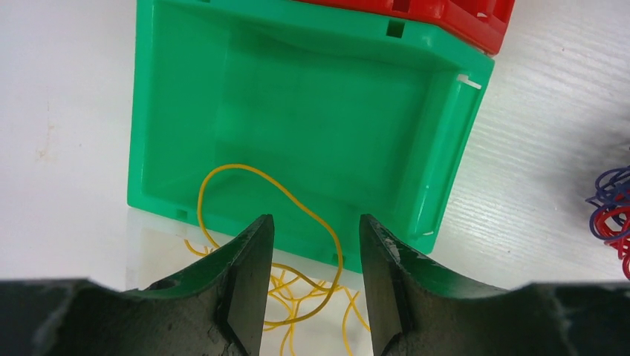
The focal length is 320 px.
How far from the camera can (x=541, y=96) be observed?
0.199 metres

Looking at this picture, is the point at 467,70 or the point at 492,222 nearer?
the point at 467,70

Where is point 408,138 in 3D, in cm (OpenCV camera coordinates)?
(6.0, -2.8, 21.8)

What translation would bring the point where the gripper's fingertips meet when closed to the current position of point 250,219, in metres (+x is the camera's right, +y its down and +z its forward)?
(-0.036, 0.003, 0.025)

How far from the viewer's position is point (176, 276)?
3.15 inches

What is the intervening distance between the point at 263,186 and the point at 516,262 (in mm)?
188

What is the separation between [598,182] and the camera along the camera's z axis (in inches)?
7.56

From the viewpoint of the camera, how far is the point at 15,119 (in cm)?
27.6

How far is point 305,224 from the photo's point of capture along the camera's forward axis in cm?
18.1

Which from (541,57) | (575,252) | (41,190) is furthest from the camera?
(41,190)

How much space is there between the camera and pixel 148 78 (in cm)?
16.0

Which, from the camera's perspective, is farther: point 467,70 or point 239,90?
point 239,90

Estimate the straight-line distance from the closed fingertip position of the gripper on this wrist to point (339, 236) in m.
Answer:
0.033

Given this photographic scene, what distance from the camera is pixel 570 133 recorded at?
0.201 meters

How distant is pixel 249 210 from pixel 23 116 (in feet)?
0.802

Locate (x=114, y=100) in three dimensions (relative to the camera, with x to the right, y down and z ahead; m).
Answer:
(-0.165, -0.063, 0.255)

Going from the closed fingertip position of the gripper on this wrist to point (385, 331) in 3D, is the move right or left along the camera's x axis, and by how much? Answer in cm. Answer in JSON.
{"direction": "right", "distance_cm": 2.1}

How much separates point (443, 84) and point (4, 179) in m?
0.383

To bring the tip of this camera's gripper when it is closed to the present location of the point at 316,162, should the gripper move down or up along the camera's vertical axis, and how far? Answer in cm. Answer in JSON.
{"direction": "up", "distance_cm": 3.1}

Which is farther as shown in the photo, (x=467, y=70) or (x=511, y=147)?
(x=511, y=147)

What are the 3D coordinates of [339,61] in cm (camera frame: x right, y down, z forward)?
(1.3, -7.8, 21.3)

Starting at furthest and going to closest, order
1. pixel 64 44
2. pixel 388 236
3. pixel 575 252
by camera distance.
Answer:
pixel 64 44, pixel 575 252, pixel 388 236

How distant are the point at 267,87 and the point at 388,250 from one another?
16.7 centimetres

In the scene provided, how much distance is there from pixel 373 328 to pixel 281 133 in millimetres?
157

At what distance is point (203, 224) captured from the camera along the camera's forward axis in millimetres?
174

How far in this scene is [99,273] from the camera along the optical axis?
0.301 metres
